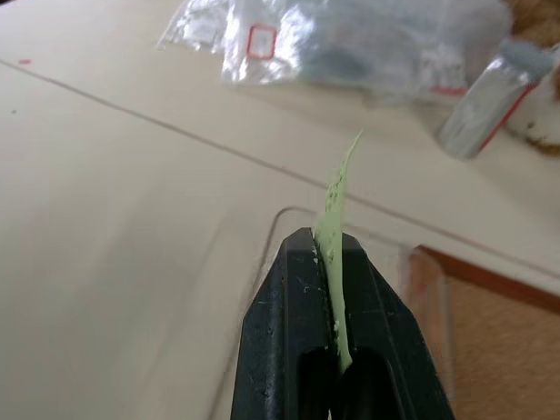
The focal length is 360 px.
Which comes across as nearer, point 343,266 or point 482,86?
point 343,266

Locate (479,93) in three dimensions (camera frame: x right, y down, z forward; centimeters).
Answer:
(17.9, -10.5, 31.7)

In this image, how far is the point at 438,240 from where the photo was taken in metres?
0.273

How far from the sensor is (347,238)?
0.077 metres

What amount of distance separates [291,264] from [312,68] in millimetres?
335

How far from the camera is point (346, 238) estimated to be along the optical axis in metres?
0.077

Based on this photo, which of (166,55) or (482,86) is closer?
(482,86)

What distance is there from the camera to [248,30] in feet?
1.288

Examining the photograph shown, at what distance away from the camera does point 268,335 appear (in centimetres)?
6.2

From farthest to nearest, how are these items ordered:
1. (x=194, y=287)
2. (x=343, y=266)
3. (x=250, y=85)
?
(x=250, y=85)
(x=194, y=287)
(x=343, y=266)

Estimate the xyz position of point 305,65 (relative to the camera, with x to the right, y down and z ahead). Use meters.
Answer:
(0.026, -0.149, 0.368)

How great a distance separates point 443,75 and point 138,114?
0.312 metres

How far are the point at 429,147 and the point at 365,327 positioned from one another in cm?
33.4

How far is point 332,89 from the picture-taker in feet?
1.231

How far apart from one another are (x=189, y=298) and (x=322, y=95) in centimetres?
25.1

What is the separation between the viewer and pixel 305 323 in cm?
6.2

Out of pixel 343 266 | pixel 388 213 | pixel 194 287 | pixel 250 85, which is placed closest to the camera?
pixel 343 266

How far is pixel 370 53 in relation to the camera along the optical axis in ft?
1.277

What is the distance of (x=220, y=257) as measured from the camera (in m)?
0.230

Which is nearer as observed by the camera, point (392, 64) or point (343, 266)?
point (343, 266)

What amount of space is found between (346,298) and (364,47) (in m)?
0.389

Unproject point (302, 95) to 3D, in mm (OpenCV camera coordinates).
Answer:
(23, -116, 361)
